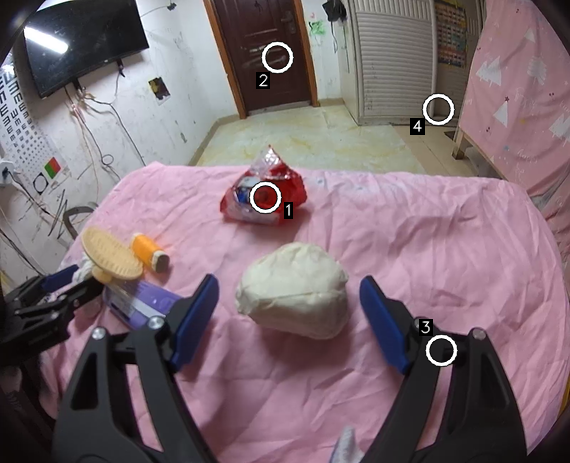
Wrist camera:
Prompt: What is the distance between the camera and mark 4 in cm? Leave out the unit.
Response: 150.2

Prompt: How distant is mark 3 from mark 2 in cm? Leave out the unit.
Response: 244.9

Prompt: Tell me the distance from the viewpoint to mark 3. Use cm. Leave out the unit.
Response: 5.3

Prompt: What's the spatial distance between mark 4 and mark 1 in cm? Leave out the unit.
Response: 224.6

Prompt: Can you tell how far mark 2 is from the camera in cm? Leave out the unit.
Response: 175.8

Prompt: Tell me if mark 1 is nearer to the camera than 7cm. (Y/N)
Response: N.

